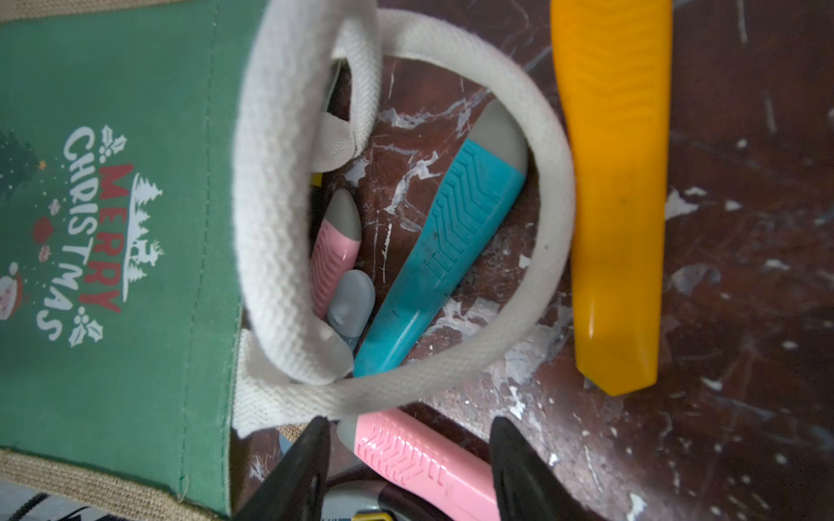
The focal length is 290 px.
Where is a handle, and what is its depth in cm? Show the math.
Position in the image: (412, 456)
Edges: (413, 492), (446, 439)
Size in pixels = √((446 − 413)² + (492 − 439)²) = 62 px
True size ≈ 3.1 cm
Distance from the camera = focal length × true size ÷ size in pixels = 290 × 3.1 ÷ 62 = 14.5 cm
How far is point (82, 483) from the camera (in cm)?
14.5
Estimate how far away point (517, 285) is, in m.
0.130
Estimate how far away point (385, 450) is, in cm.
15.3
